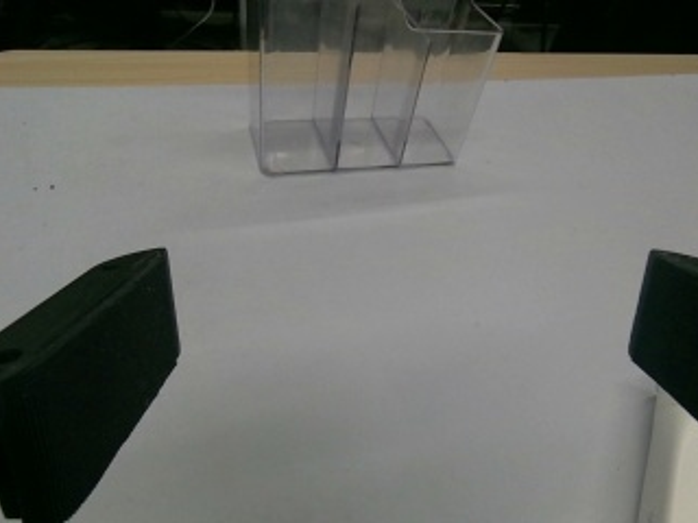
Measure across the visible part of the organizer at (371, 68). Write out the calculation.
True size ≈ 12.8 cm
Edges: (251, 87), (480, 87)
Apparent size = 480 − 251 = 229 px
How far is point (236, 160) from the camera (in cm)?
27.8
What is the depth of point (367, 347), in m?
0.205
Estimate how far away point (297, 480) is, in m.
0.163
